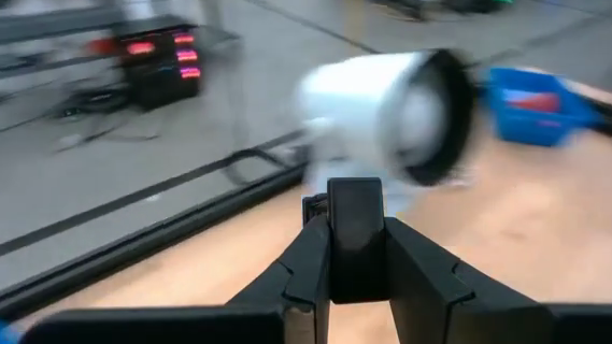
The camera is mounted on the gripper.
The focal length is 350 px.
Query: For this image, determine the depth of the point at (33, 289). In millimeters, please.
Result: Depth: 286 mm.
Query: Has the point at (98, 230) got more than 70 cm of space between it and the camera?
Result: yes
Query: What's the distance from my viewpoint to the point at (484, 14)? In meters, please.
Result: Approximately 4.024 m.
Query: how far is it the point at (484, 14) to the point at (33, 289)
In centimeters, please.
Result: approx 483.9 cm
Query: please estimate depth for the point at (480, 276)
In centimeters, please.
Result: It's about 6.6 cm away.
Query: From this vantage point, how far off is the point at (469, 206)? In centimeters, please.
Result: About 38.9 cm.
